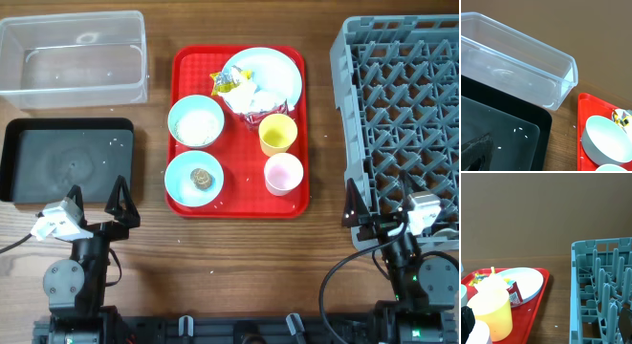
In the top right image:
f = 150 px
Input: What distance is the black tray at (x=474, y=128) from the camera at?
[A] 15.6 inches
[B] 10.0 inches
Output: [B] 10.0 inches
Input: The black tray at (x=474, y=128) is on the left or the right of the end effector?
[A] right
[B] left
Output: [B] left
